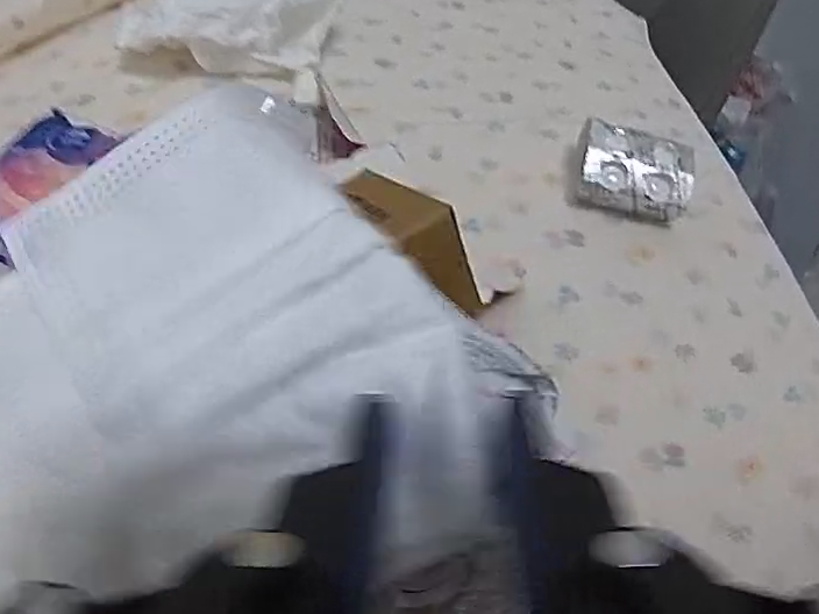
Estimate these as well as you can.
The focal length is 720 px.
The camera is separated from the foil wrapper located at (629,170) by 0.252 m.
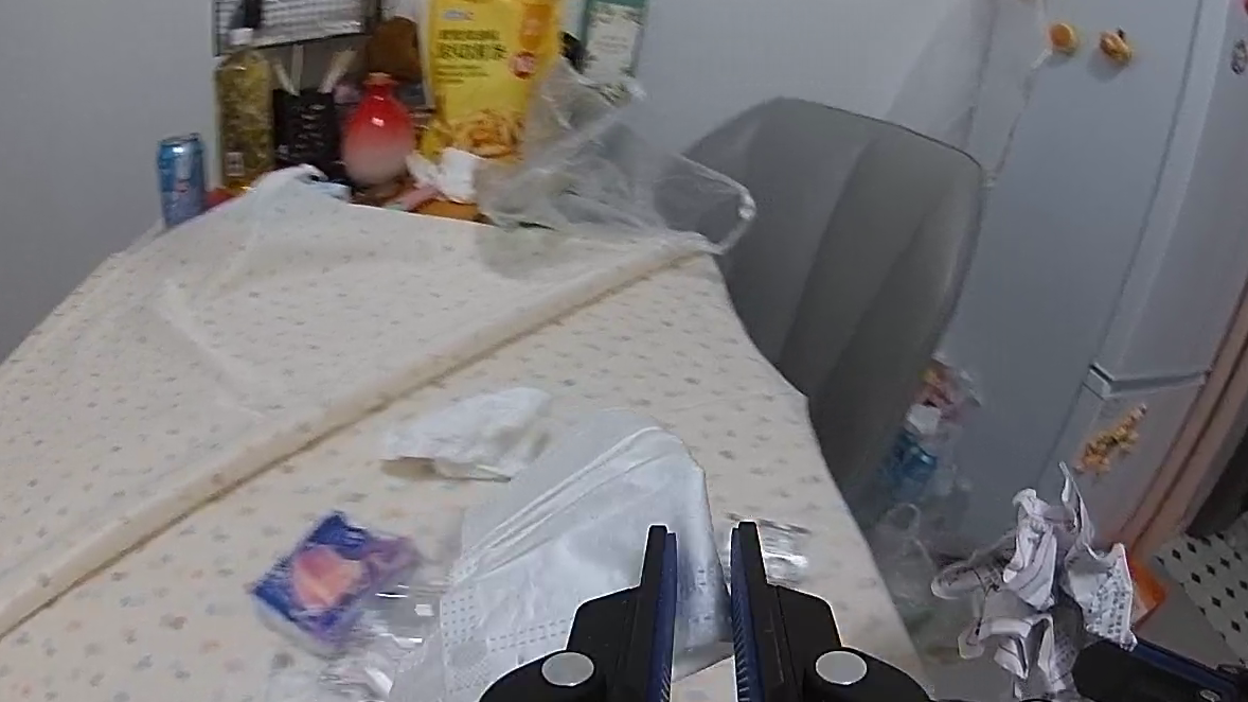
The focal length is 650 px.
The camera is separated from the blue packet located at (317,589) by 0.244 m.
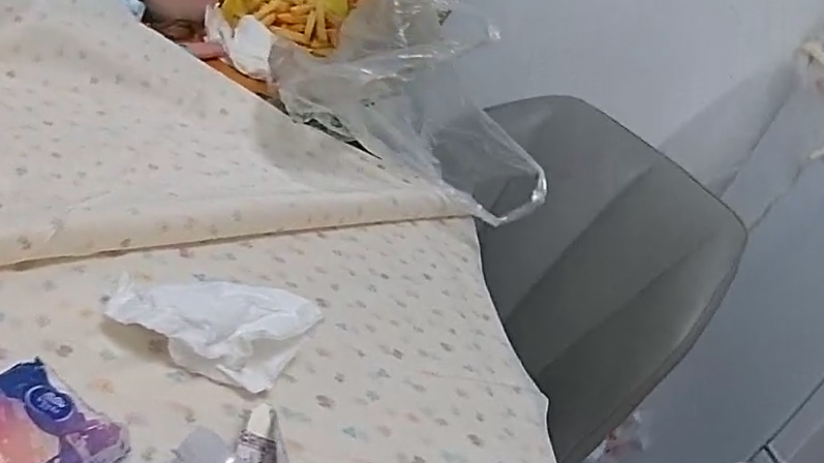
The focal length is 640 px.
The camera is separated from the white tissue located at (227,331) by 0.267 m.
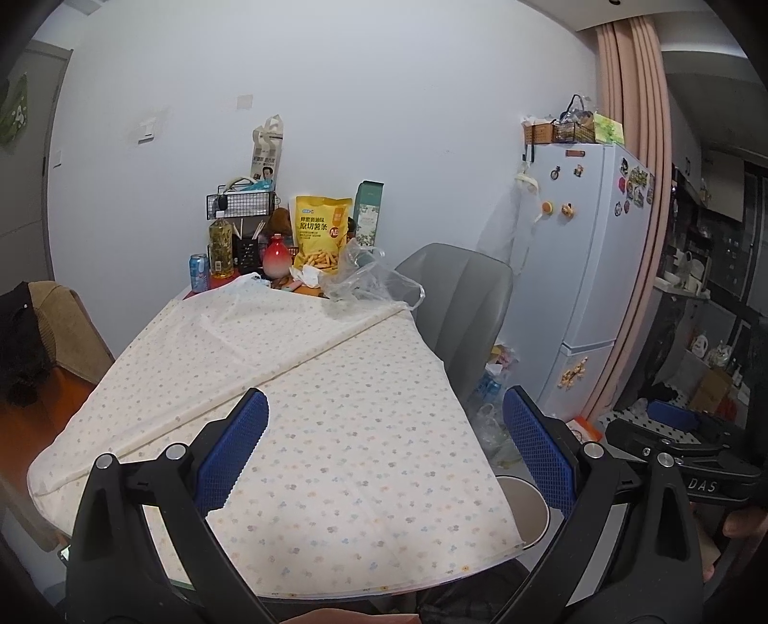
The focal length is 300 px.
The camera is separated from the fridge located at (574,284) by 1.021 m.
